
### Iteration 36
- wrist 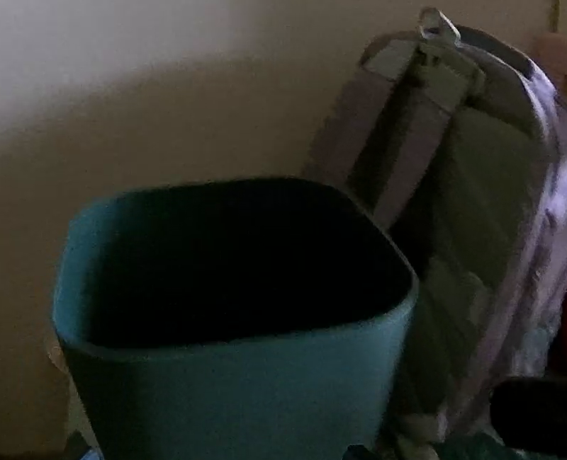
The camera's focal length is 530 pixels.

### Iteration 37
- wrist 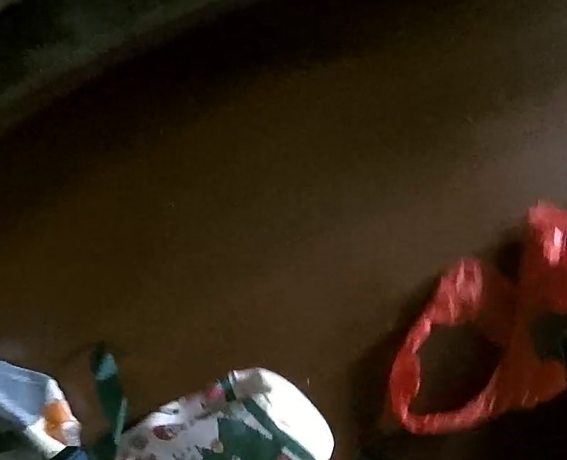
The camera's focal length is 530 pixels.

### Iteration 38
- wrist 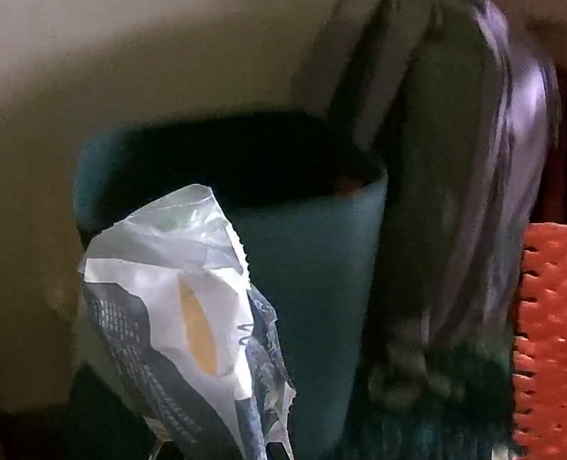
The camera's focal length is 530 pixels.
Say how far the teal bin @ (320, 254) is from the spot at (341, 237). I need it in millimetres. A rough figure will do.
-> 17 mm
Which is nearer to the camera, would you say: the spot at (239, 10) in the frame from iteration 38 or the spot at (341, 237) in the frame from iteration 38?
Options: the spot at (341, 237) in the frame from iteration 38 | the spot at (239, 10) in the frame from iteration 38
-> the spot at (341, 237) in the frame from iteration 38
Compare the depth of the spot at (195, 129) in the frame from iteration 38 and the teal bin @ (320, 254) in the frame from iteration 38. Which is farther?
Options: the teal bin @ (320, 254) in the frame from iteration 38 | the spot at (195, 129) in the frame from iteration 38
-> the spot at (195, 129) in the frame from iteration 38
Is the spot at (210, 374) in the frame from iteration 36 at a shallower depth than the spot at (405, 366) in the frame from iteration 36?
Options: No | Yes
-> Yes
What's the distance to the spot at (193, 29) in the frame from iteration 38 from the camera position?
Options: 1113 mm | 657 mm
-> 657 mm
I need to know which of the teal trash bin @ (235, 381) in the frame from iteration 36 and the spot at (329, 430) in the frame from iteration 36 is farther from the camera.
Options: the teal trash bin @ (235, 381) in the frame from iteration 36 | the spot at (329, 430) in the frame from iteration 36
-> the spot at (329, 430) in the frame from iteration 36
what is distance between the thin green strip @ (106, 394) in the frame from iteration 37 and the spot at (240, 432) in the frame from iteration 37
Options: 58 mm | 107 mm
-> 107 mm
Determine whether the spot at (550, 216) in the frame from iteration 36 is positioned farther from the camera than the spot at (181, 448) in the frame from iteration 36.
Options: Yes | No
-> Yes
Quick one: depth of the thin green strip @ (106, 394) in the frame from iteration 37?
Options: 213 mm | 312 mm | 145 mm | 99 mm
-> 312 mm
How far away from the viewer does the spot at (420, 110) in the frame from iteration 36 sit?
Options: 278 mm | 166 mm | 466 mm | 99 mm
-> 466 mm
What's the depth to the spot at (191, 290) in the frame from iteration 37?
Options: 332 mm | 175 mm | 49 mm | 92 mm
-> 332 mm
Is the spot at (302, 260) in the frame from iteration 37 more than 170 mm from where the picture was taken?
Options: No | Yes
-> Yes
